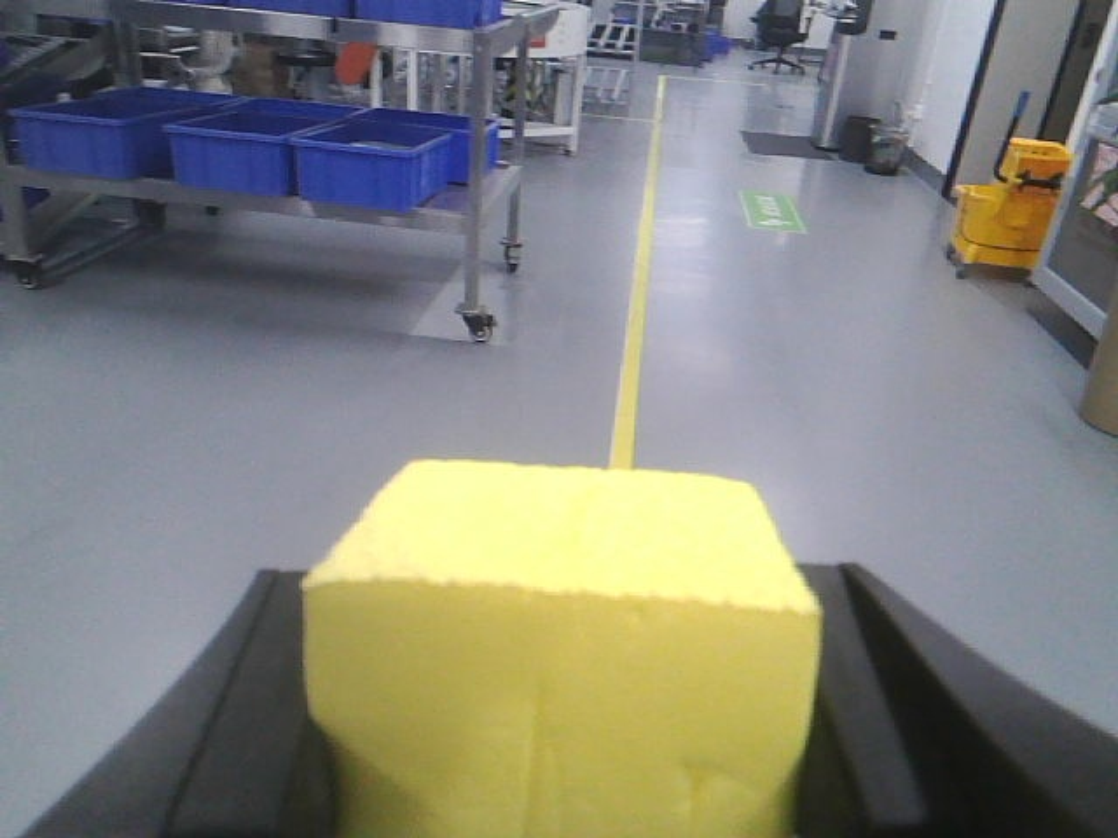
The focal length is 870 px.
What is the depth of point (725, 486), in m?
0.105
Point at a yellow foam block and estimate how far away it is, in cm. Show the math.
Pixel: (556, 653)
Endpoints: (306, 649), (818, 649)
Apparent size = 818 − 306 = 512 px
True size ≈ 4.8 cm
Distance = focal length × true size ÷ apparent size = 870 × 4.8 ÷ 512 = 8.2 cm
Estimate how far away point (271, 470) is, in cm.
188.7
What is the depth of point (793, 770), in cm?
8.5
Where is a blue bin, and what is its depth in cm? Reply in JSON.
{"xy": [355, 161], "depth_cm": 232.1}
